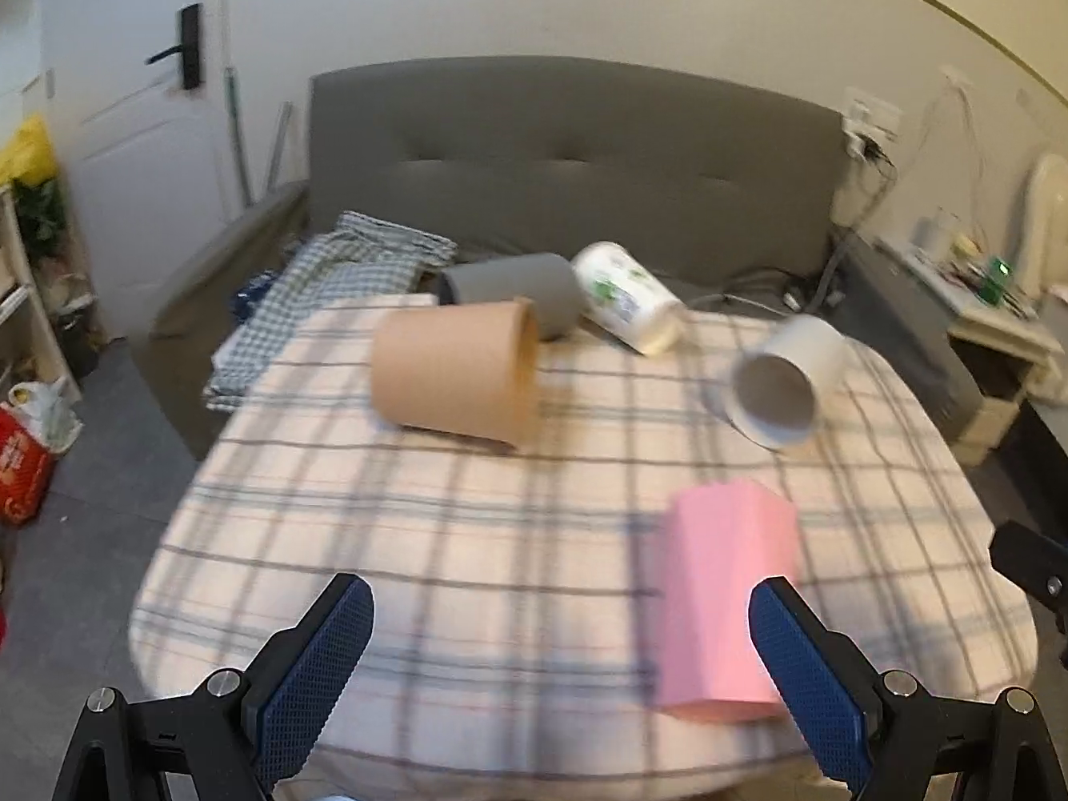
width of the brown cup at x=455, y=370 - 0.073 m
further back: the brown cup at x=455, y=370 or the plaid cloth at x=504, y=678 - The brown cup
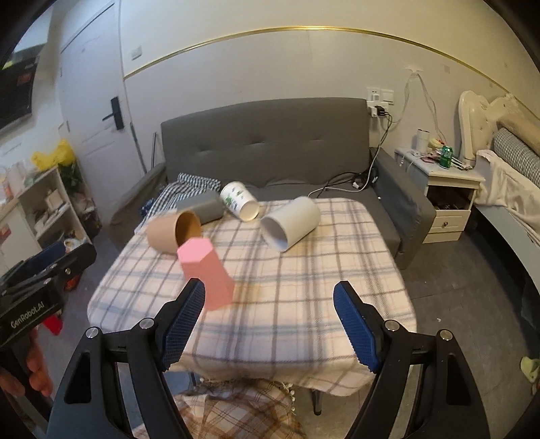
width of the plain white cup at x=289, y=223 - 0.066 m
